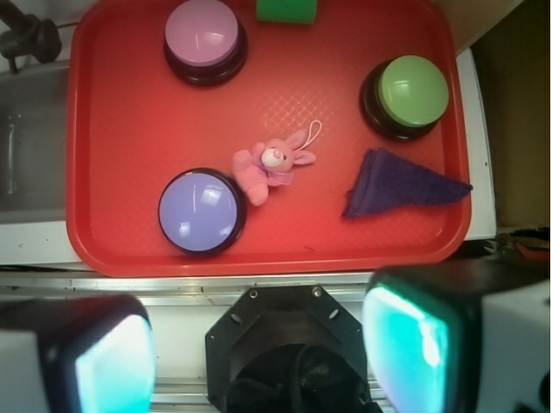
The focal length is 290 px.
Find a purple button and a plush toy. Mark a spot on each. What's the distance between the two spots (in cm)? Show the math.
Purple button: at (199, 212), depth ≈ 27.1 cm
Plush toy: at (268, 163), depth ≈ 26.8 cm
Gap in the image plane ≈ 8.0 cm
Depth gap = 27.1 − 26.8 = 0.3 cm
Distance = √(gap in the image plane² + depth gap²) = √(8.0² + 0.3²) = 8.0 cm
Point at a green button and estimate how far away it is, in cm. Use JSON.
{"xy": [411, 95], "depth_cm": 26.9}
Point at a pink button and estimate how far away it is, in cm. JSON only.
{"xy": [204, 39], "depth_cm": 27.6}
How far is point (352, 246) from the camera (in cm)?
29.7
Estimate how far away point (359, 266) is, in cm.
28.6
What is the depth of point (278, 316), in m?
0.263
